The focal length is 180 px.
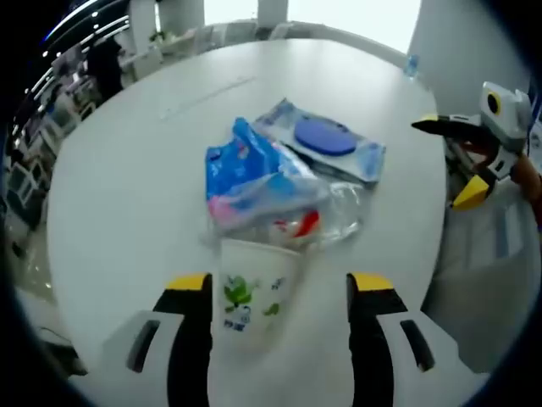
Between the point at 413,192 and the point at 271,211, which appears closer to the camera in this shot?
the point at 271,211

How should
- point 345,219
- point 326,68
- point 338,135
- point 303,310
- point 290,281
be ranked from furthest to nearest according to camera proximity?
point 326,68, point 338,135, point 345,219, point 303,310, point 290,281

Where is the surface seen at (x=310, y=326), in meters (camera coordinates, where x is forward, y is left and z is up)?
(0.147, -0.032, -0.130)

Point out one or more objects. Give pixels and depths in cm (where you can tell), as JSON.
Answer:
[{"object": "crumpled clear plastic bottle", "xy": [335, 216]}, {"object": "paper cup", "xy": [251, 292], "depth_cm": 11.1}, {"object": "round white table", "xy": [126, 169], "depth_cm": 23.7}, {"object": "flat wet-wipe pack", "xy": [325, 145], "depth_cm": 26.0}]

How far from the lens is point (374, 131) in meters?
0.328

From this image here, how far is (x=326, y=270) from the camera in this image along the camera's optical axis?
0.592 feet

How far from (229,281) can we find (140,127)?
407 mm

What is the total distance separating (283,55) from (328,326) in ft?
3.004

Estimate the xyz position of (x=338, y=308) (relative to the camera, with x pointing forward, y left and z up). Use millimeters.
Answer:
(158, -63, -116)

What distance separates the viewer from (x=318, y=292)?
0.167m

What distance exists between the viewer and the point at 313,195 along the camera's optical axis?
151 mm

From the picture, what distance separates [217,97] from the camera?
1.181 feet

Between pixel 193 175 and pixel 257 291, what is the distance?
18.9 cm

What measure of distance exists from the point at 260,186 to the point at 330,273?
12.5cm

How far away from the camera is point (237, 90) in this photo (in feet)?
1.255

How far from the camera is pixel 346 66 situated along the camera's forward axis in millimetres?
627

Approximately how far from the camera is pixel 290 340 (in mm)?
138

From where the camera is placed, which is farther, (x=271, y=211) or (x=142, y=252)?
(x=142, y=252)
